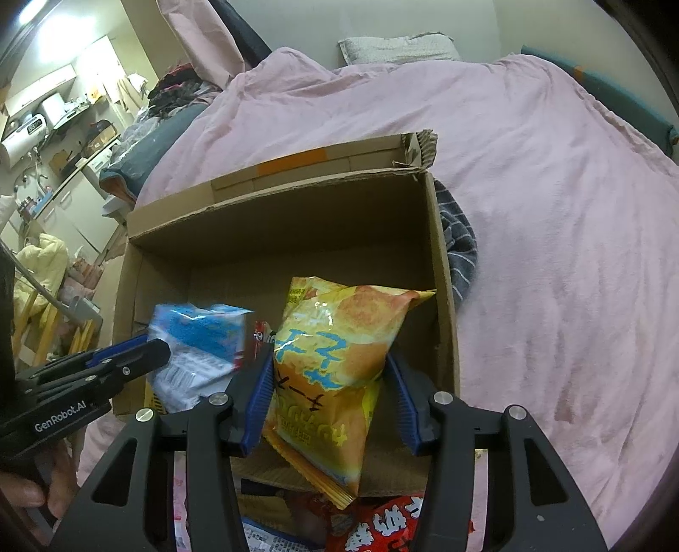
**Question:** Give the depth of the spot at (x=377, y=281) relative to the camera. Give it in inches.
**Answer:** 9.0

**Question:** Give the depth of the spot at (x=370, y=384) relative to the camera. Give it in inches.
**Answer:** 3.8

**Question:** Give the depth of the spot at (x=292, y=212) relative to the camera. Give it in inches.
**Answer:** 7.2

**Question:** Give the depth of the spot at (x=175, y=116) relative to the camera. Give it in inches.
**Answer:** 21.0

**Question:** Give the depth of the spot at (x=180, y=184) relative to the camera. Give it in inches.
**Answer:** 17.1

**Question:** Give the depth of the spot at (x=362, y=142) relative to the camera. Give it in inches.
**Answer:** 11.4

